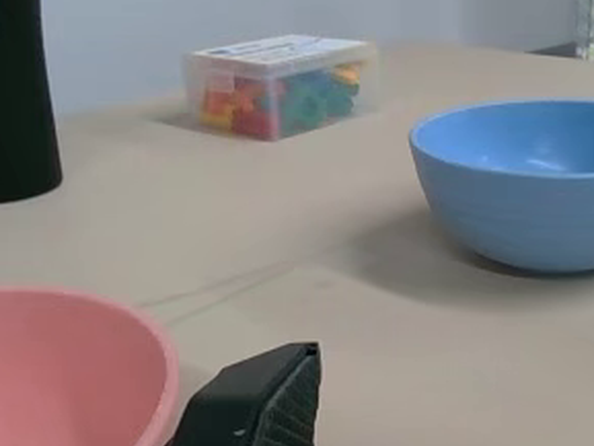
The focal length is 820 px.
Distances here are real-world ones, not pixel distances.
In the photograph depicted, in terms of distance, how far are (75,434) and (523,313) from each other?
17.4cm

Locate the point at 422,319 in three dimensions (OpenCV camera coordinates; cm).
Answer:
(5.1, 3.9, 32.6)

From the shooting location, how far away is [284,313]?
13.85 inches

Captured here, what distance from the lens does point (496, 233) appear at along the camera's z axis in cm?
33.6

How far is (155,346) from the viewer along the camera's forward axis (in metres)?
0.214

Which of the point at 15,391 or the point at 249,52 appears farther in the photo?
the point at 249,52

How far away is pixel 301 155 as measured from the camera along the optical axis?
1.923 feet

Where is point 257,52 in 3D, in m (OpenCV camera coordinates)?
(-0.028, -0.135, 0.671)

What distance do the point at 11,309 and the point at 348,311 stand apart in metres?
0.140

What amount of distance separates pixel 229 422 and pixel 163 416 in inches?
4.52

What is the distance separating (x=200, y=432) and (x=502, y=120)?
38.5cm

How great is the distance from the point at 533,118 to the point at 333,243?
0.127 meters

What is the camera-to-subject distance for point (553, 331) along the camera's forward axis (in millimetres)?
299

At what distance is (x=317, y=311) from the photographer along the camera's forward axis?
1.146ft

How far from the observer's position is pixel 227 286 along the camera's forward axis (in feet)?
1.269

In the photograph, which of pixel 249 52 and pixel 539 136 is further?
pixel 249 52

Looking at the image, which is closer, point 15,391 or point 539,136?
point 15,391

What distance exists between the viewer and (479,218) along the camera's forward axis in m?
0.337

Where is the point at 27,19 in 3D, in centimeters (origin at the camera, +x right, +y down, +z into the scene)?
(-15.3, -11.7, 51.2)

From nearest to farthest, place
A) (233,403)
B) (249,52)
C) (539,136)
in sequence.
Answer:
1. (233,403)
2. (539,136)
3. (249,52)

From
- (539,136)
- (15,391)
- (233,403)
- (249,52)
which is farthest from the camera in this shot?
(249,52)

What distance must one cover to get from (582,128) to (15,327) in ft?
0.960

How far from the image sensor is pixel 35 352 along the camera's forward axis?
0.253 m
